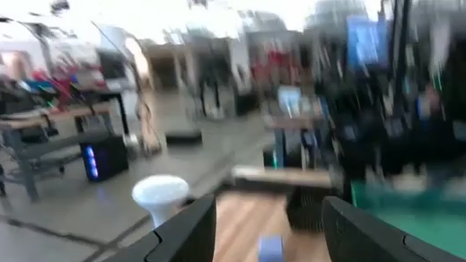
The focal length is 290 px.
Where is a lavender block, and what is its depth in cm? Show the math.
Location: (271, 252)
Opposite edges: (258, 252), (283, 252)
Apparent span = 283 - 258 = 25 px
Physical span ≈ 4.5 cm
Depth = focal length × physical span / apparent span = 290 × 4.5 / 25 = 52.2 cm
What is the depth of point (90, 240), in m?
2.24
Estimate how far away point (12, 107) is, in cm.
285.1
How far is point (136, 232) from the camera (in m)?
2.31
